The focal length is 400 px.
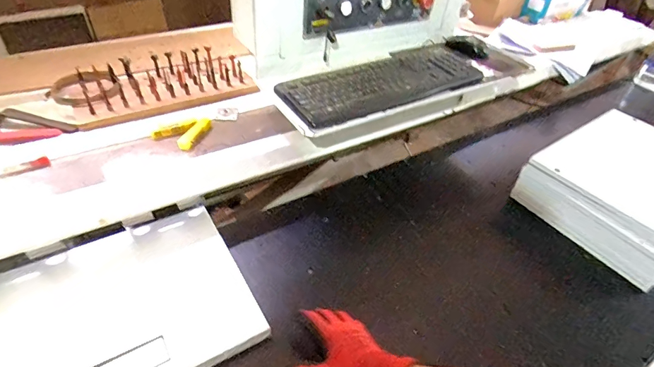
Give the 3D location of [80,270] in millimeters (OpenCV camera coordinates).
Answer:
(-412, 146, 664)

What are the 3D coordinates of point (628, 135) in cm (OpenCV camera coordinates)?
(72.3, -11.4, 94.9)

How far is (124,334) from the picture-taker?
23.04 inches

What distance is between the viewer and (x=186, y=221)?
76.1 centimetres

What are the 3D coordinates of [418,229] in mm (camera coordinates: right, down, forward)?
(218, 110, 945)

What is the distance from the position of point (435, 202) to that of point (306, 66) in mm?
436

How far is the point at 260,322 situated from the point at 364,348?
6.69 inches

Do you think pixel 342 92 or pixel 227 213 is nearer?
pixel 342 92

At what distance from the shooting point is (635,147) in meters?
0.982

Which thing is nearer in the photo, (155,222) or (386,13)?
(155,222)

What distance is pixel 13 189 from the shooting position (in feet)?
2.156

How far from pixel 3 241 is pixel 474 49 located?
3.416 ft

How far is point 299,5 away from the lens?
810 millimetres

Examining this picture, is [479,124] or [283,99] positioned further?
[479,124]

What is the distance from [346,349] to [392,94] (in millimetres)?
487

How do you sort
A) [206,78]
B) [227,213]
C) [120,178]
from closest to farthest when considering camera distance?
1. [120,178]
2. [206,78]
3. [227,213]

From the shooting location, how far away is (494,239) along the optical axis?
34.95 inches

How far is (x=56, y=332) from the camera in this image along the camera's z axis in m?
0.585

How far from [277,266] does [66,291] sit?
33.9 cm

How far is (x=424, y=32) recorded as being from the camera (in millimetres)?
1064

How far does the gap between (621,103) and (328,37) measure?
1270 millimetres

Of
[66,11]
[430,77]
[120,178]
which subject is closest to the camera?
[120,178]

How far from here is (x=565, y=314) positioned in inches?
31.98
